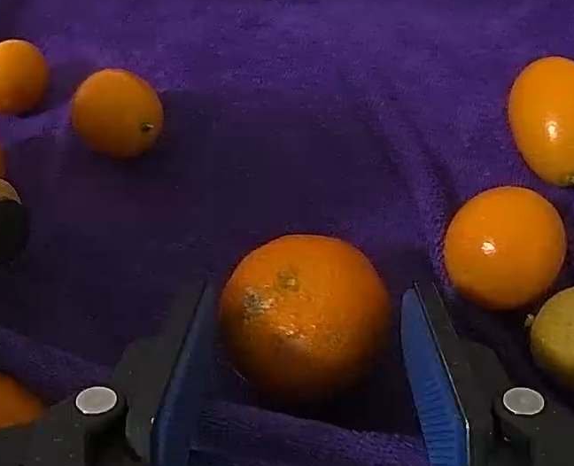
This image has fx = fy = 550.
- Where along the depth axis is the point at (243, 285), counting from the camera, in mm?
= 127
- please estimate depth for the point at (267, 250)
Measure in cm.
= 13.1
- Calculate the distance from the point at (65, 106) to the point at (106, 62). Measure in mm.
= 30
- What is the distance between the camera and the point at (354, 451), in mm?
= 98
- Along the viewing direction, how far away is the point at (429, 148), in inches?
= 6.8
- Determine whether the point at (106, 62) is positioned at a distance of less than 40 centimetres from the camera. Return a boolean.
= true
